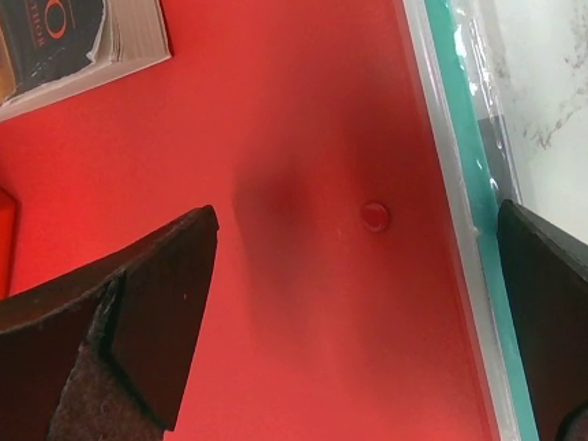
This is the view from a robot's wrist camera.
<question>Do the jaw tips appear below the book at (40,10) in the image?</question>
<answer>Yes.</answer>
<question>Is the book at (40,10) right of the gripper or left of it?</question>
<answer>Left, no doubt.</answer>
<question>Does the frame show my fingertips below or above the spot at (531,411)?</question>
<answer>The fingertips appear above the spot at (531,411) in the frame.</answer>
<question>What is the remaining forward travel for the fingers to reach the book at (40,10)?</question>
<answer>2.3 in from the fingertips.</answer>
